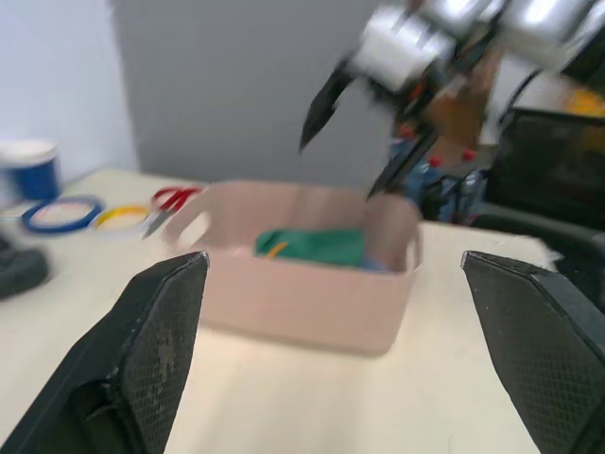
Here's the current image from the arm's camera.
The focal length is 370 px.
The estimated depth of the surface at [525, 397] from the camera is 2.9 inches.
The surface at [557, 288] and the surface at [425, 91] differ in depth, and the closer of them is the surface at [557, 288].
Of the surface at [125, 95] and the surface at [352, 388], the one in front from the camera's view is the surface at [352, 388].
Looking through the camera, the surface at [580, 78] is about 11.0 inches away.
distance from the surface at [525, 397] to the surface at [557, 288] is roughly 0.9 inches
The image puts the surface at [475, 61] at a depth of 11.3 inches.
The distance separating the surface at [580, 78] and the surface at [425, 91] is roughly 4.7 inches.
